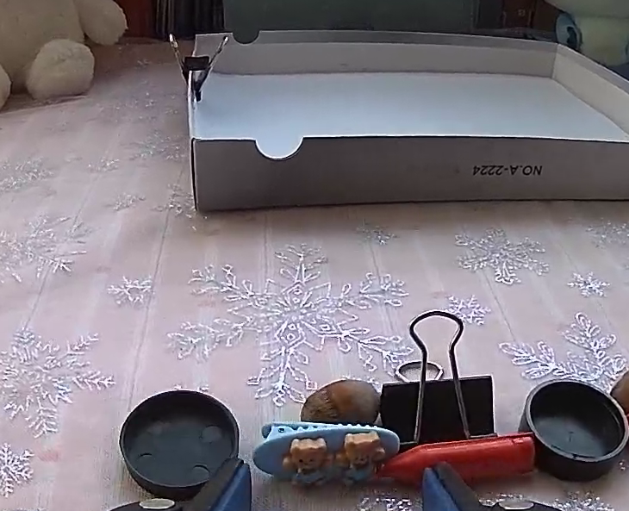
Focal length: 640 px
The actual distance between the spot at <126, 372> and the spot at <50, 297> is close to 0.056 metres.
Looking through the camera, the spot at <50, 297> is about 0.234 metres away.
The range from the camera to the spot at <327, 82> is 0.461 metres.
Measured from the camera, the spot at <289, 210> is 0.294 metres away.
